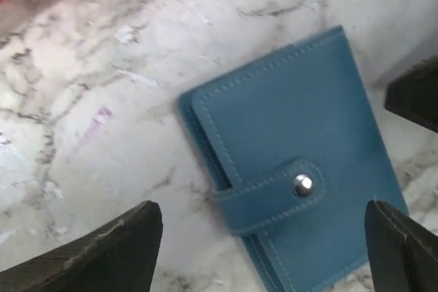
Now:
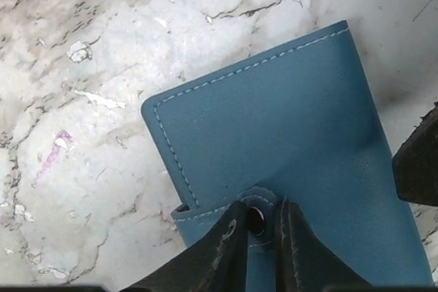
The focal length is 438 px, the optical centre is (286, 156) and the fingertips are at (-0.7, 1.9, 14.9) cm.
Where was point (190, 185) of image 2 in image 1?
[234, 165]
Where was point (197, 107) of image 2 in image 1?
[239, 98]
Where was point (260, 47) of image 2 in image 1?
[282, 42]
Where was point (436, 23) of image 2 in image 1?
[403, 33]
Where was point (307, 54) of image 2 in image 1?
[321, 53]
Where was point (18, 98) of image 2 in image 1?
[61, 74]
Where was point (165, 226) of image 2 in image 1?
[195, 196]
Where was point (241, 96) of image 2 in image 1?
[273, 87]
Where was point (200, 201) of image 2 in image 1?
[243, 179]
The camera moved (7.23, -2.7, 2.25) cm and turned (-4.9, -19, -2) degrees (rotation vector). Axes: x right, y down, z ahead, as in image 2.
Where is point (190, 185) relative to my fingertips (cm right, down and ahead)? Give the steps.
Same point in image 1: (234, 165)
Lens distortion: small
Corrected for the turn = (234, 165) rotated by (4.9, 19, 2) degrees = (381, 128)
Shift in x = 381 - 190 = 191 px
Pixels from centre = 381 - 286 = 95 px
Depth = (focal length * move right - pixels from centre * move ahead) / shift = (438 * 7.23 - 95 * 2.25) / 191 = (3166.74 - 213.75) / 191 = 2952.99 / 191 = 15.5 cm
Right of the camera = (x - centre x) * depth / focal length = (190 - 286) * 15.5 / 438 = -3.4 cm
Down from the camera = (y - centre y) * depth / focal length = (185 - 156) * 15.5 / 438 = 1.0 cm
From the fingertips = (right, down, depth) - fingertips = (-3.4, 1.0, 15.5) - (-0.7, 1.9, 14.9) = (-2.7, -0.9, 0.6) cm
Would closing now pinch that exact spot? maybe
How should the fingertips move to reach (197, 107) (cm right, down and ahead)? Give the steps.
Same point in image 1: (239, 98)
Lens distortion: small
Corrected for the turn = (239, 98) rotated by (4.9, 19, 2) degrees = (389, 58)
Shift in x = 389 - 197 = 192 px
Pixels from centre = 389 - 286 = 103 px
Depth = (focal length * move right - pixels from centre * move ahead) / shift = (438 * 7.23 - 103 * 2.25) / 192 = (3166.74 - 231.75) / 192 = 2934.99 / 192 = 15.3 cm
Right of the camera = (x - centre x) * depth / focal length = (197 - 286) * 15.3 / 438 = -3.1 cm
Down from the camera = (y - centre y) * depth / focal length = (107 - 156) * 15.3 / 438 = -1.7 cm
From the fingertips = (right, down, depth) - fingertips = (-3.1, -1.7, 15.3) - (-0.7, 1.9, 14.9) = (-2.4, -3.6, 0.4) cm
Would closing now pinch that exact spot? no
